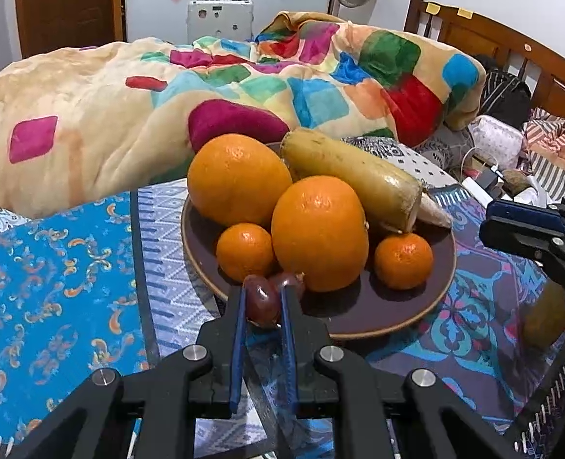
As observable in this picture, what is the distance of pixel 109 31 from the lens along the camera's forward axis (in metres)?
1.665

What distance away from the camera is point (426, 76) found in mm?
530

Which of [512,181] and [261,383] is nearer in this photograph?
[261,383]

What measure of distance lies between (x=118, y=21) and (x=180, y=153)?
168.3 cm

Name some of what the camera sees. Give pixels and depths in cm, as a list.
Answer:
- pale yellow-tan stalk (354, 178): 17.4 cm
- cream blanket (79, 125): 35.3 cm
- desk (35, 295): 14.8 cm
- dark brown plate (434, 295): 16.0 cm

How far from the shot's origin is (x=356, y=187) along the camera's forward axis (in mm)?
173

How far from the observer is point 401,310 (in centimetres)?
15.5

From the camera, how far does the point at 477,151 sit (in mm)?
795

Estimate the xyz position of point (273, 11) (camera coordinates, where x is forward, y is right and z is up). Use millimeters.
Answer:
(1644, -36, 1474)

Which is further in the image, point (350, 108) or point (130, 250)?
point (350, 108)

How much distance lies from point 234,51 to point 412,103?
586 millimetres

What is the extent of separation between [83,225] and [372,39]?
0.735 meters

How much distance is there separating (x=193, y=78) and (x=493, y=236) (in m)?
0.481

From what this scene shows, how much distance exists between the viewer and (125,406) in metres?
0.060

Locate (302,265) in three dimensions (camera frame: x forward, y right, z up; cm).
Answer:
(14.2, 0.9, -1.7)

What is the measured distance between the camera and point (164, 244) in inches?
7.71

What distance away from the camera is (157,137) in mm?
362

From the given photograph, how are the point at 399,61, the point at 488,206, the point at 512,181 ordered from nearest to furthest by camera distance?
the point at 488,206
the point at 399,61
the point at 512,181
